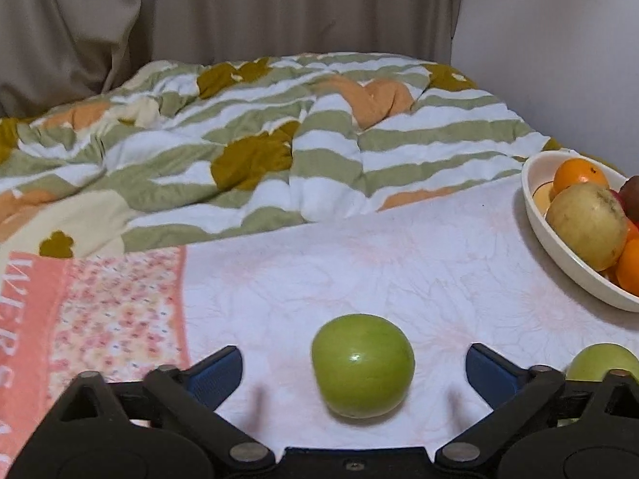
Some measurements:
1. Measure how far the striped quilt at x=187, y=153 and the green fruit at x=361, y=356 are from each other. Give it in inches. Round it. Digits only.
24
2. For a two-finger grasp, how wide is the green fruit at x=361, y=356, in inches? Round it. Digits only.
2
3. Please tell me the depth of the striped quilt as seen from the camera. Give it in inches. Round it. Digits only.
24
